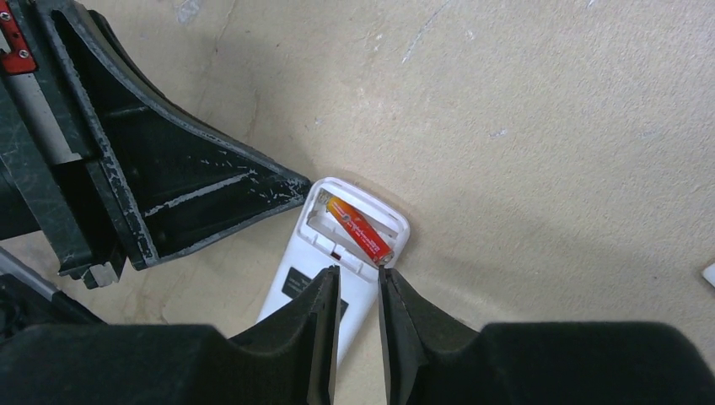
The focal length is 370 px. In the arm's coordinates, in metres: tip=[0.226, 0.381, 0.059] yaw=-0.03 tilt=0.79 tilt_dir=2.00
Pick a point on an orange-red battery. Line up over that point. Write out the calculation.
Orange-red battery: pixel (366, 236)
Spot straight below the gripper: (378, 259)
Offset right in the image ≈ -0.007 m
Offset up in the image ≈ 0.010 m
Image right, in the arm's axes = (cos(yaw), sin(yaw)) = (cos(-0.03), sin(-0.03)) = (1.000, -0.030)
Image up, in the arm's axes = (-sin(yaw), cos(yaw)) = (0.030, 1.000)
Move = offset right × image right + offset up × image up = -0.007 × (1.000, -0.030) + 0.010 × (0.030, 1.000) = (-0.007, 0.010) m
Goal = tip + move = (0.226, 0.381) + (-0.007, 0.010) = (0.219, 0.391) m
Distance to move = √((-0.007)² + 0.010²) = 0.012 m
Already lined up (within 0.02 m)? 0.012 < 0.02, so yes
